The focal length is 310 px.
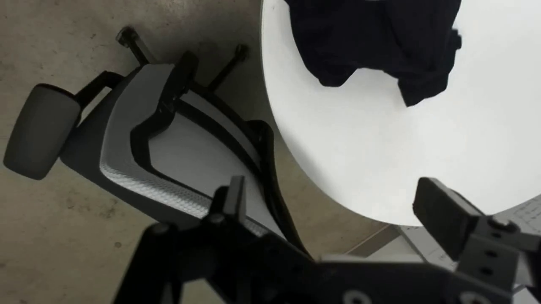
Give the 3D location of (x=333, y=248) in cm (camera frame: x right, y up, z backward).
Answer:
(35.0, -54.7, -175.9)

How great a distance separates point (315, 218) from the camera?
163.9 centimetres

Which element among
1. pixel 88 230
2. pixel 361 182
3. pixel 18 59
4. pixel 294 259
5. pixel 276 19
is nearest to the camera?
pixel 294 259

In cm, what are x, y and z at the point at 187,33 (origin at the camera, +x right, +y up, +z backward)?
(-31.2, 44.1, -114.6)

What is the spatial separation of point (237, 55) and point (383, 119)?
2.396 ft

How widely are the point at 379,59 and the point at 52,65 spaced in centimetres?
116.8

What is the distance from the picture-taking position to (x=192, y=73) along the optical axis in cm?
84.7

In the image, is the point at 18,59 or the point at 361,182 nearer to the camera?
the point at 361,182

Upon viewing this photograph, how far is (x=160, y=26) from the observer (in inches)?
44.06

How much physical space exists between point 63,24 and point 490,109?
4.209 feet

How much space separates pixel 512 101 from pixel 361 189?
34.9 cm

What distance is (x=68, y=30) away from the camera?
1.073 m

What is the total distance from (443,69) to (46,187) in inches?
63.01

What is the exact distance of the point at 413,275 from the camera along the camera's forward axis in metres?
0.092

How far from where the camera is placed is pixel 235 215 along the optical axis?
119 millimetres

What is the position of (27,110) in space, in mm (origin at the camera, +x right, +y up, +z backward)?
(-503, 87, -639)

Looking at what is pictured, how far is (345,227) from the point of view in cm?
170.0

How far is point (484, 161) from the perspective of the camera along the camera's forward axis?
2.284 feet

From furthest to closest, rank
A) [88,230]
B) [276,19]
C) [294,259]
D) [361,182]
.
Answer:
[88,230] > [361,182] > [276,19] > [294,259]

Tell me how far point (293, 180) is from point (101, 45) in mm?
969

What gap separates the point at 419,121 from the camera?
625 mm

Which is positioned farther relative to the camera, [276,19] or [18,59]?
[18,59]

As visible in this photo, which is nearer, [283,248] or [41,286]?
[283,248]
